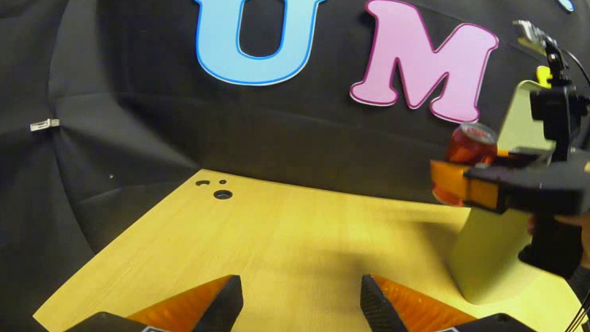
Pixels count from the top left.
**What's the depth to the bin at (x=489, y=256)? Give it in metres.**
Along the camera's viewing axis, the bin at (x=489, y=256) is 0.33 metres out.

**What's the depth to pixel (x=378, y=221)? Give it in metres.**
Along the camera's viewing axis, pixel (x=378, y=221) is 0.66 metres out.

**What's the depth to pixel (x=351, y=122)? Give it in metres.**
Along the camera's viewing axis, pixel (x=351, y=122) is 0.63 metres out.

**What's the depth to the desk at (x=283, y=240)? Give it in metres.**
Along the camera's viewing axis, the desk at (x=283, y=240) is 0.54 metres out.

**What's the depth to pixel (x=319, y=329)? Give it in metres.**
Along the camera's viewing axis, pixel (x=319, y=329) is 0.32 metres out.

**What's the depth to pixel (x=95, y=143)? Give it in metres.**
Along the camera's viewing axis, pixel (x=95, y=143) is 0.60 metres out.

